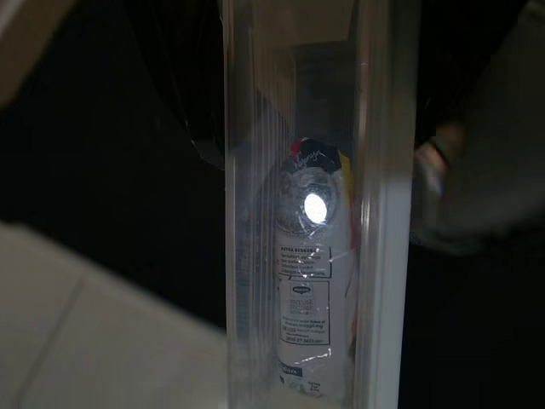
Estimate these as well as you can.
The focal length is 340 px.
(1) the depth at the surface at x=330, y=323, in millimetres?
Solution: 112 millimetres
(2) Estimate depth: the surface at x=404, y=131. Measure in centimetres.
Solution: 8.0 centimetres
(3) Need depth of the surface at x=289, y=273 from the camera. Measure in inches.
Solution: 4.5 inches
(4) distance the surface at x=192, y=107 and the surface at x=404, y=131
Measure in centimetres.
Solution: 5.0 centimetres
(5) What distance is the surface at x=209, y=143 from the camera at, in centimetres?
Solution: 8.9 centimetres
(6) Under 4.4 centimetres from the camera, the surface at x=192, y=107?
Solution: no
